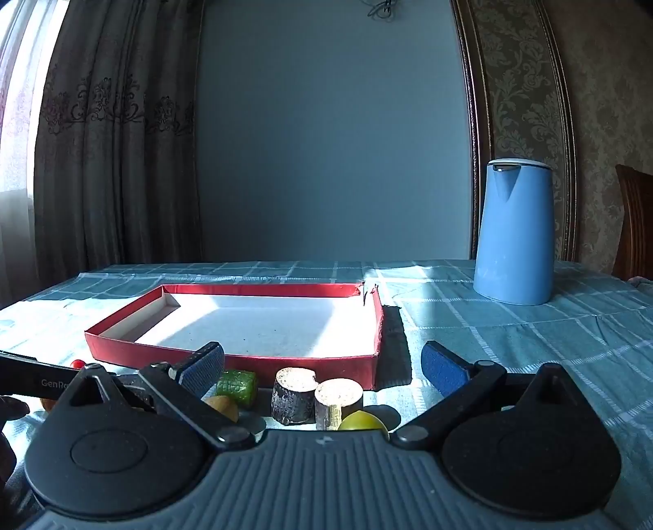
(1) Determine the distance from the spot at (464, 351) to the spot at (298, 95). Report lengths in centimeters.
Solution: 123.1
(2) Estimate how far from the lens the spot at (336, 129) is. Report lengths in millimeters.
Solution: 1143
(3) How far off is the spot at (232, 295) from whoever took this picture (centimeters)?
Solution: 43.7
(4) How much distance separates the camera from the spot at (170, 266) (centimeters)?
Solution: 71.2
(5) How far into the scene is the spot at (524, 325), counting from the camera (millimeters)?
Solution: 333
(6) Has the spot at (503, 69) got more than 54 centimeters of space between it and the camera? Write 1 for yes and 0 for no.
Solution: 1
